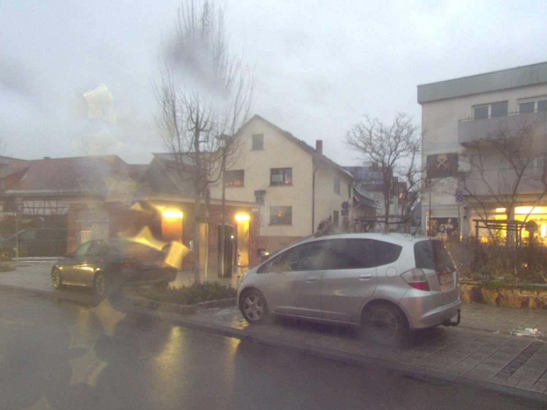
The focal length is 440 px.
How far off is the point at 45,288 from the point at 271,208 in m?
19.8

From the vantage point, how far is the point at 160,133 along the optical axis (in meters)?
10.4

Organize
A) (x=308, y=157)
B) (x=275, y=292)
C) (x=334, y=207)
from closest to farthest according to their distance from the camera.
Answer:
(x=275, y=292), (x=308, y=157), (x=334, y=207)

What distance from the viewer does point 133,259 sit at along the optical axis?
35.3ft

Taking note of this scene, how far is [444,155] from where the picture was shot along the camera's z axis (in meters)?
25.6

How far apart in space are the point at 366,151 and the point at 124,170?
148ft

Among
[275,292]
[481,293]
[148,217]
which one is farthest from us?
[148,217]

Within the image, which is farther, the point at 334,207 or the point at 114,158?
the point at 114,158

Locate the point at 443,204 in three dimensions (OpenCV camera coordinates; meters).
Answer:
(10.11, -0.03, 25.53)

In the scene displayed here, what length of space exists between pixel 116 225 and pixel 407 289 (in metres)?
15.5

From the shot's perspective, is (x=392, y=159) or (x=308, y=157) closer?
(x=392, y=159)

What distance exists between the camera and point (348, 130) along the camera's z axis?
1158 centimetres

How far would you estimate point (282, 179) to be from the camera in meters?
31.5

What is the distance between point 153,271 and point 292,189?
20.7 m

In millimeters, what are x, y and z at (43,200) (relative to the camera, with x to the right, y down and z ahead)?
(-25565, -488, 51414)

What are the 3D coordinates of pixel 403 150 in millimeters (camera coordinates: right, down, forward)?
(3395, -1388, 11302)

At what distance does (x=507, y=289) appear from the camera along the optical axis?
27.5ft

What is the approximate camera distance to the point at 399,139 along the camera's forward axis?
11983 millimetres

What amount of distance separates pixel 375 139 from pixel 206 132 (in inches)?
165

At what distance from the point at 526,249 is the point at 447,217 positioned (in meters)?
15.1

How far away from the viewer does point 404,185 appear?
1243 centimetres

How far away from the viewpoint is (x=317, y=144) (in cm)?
4293

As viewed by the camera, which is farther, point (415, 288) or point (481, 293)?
point (481, 293)
